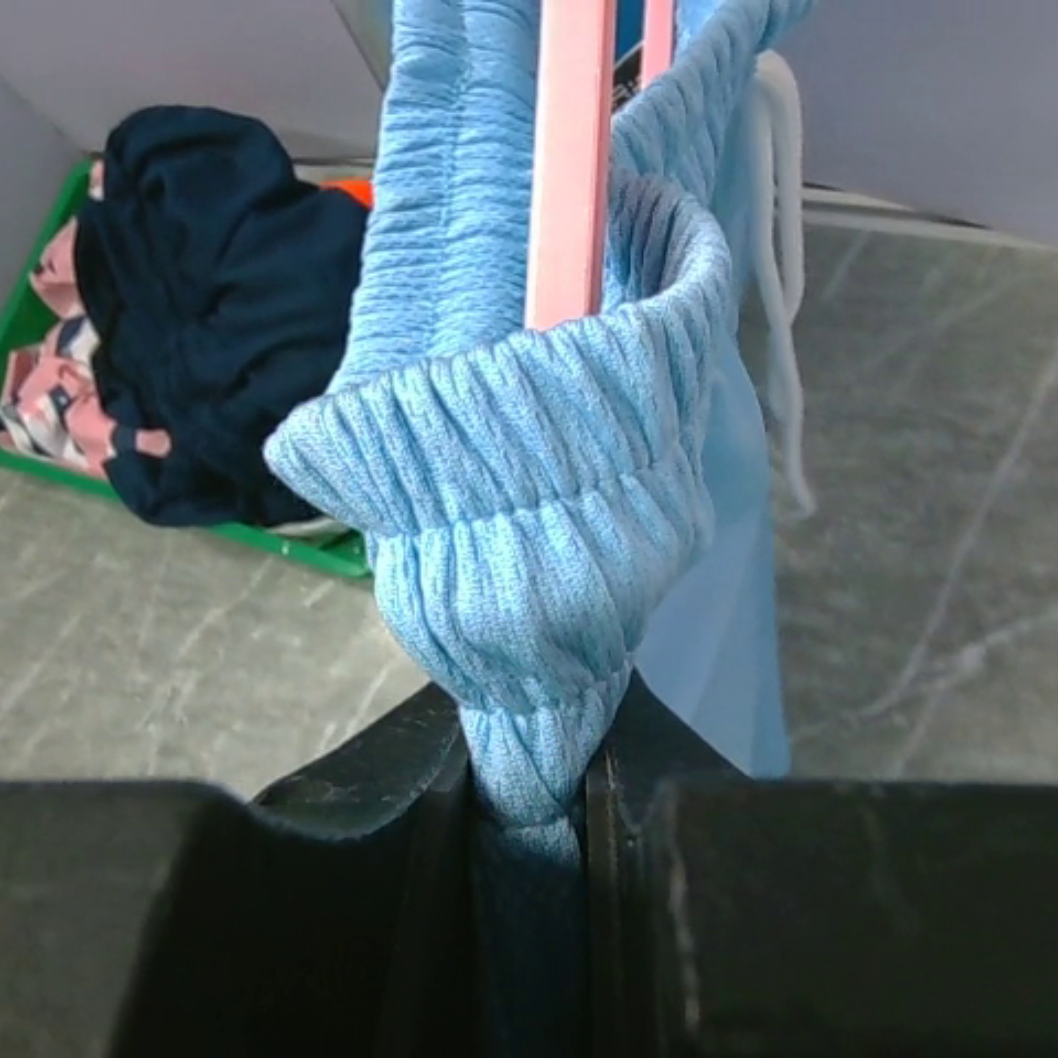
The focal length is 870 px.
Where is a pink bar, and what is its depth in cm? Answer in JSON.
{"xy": [569, 144], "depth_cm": 9.2}
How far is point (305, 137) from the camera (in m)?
0.684
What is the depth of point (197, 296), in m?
0.548
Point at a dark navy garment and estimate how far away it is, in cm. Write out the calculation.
Pixel: (217, 263)
Opposite edges: (180, 522), (236, 116)
Apparent size = √((236 − 180)² + (522 − 116)²) = 410 px
Real size ≈ 27.4 cm
Depth = focal length × real size / apparent size = 870 × 27.4 / 410 = 58.1 cm
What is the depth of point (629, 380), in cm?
8.1
